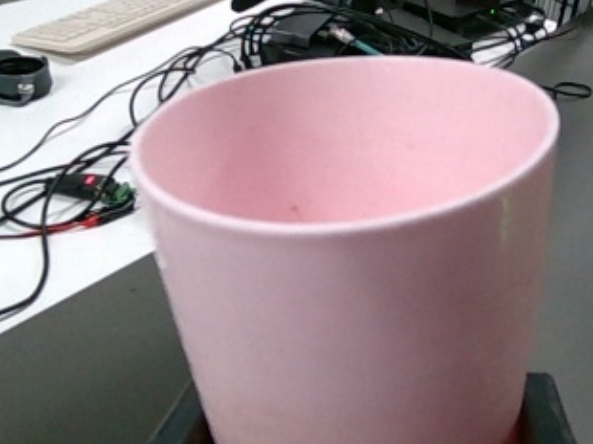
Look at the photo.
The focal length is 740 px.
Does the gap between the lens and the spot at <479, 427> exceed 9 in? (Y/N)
N

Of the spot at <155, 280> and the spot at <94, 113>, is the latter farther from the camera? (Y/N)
Y

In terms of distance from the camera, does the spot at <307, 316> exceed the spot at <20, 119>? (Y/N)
N

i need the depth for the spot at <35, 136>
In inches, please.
Around 37 in

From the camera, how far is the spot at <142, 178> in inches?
Around 4 in

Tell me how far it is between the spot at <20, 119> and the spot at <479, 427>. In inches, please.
Around 37 in

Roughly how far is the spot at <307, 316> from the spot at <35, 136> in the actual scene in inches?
Around 36 in

